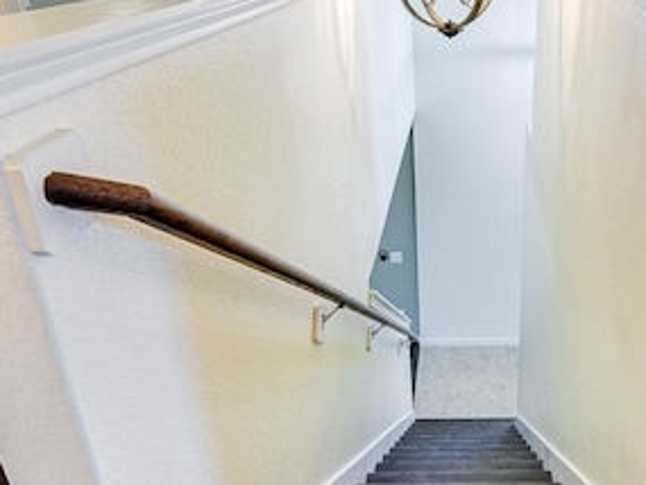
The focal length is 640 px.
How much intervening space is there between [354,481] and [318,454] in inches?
25.6

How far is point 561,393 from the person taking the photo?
101 inches

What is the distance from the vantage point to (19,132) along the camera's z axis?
0.78 m

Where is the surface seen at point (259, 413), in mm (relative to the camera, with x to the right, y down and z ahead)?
(-125, 382, 1530)

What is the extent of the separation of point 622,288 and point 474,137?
12.7ft

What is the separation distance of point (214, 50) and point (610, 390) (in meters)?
1.36

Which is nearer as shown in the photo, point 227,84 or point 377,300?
point 227,84

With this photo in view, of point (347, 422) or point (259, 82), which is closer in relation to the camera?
point (259, 82)

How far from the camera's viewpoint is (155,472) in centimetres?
112

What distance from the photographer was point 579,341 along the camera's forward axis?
215cm

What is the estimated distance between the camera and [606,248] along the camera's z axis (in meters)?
1.72

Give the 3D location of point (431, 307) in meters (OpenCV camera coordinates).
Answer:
(1.07, 0.62, 6.10)

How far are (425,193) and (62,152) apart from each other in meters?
4.93

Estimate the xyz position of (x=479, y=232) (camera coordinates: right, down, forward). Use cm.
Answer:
(145, -9, 570)

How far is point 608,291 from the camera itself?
1714mm

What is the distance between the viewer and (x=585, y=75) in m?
1.96

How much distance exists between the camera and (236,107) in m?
1.36

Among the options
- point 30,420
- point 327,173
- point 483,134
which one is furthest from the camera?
point 483,134

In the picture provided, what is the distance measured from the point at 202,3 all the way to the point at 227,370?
0.69 metres

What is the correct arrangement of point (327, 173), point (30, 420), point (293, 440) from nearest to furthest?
point (30, 420) → point (293, 440) → point (327, 173)

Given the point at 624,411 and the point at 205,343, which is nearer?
the point at 205,343

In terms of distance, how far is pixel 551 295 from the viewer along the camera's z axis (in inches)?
108

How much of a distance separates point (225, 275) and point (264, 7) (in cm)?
59
